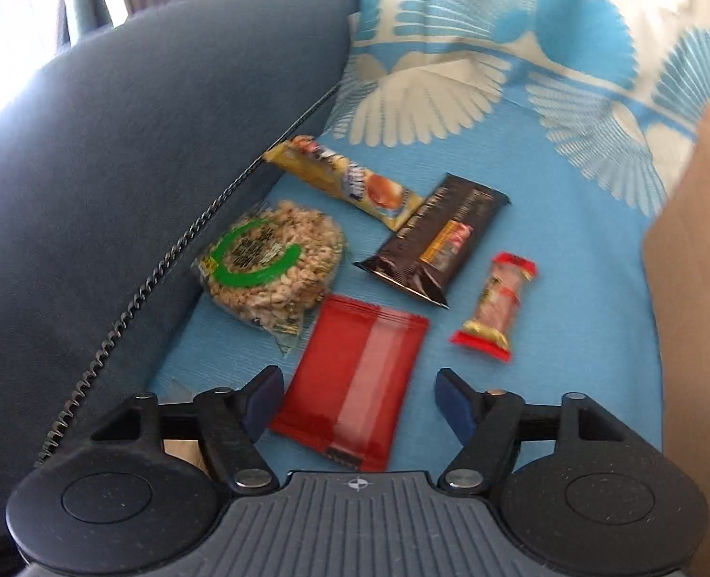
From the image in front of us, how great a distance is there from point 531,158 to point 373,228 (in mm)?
158

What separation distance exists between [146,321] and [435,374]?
6.14 inches

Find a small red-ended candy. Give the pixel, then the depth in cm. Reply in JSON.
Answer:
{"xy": [501, 300], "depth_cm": 17.6}

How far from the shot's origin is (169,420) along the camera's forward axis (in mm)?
80

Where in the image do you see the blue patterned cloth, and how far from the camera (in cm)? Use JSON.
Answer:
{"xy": [577, 257], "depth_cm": 20.2}

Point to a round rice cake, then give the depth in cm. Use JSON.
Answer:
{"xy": [271, 261], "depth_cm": 19.1}

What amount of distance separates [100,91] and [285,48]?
0.530 ft

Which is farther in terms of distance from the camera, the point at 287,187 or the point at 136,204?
the point at 287,187

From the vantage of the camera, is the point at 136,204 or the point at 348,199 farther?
the point at 348,199

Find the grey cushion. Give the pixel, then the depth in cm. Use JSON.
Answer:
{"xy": [124, 161], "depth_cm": 13.7}

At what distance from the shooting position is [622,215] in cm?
22.4

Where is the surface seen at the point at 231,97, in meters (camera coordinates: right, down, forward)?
(-0.079, -0.121, 0.195)

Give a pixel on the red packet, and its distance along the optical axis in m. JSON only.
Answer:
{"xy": [358, 377], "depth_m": 0.161}

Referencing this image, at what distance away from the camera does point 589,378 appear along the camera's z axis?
0.500ft

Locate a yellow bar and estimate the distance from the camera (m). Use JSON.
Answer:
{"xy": [347, 184], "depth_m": 0.227}

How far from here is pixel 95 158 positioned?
0.402 feet

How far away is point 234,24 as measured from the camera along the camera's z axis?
7.51 inches

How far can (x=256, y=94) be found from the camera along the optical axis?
0.708 feet

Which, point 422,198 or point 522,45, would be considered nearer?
point 422,198

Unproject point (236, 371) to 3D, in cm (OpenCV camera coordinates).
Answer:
(-6.2, 4.3, 17.8)

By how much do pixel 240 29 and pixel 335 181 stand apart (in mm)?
136

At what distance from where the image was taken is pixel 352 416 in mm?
150

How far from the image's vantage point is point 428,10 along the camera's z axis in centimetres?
27.0
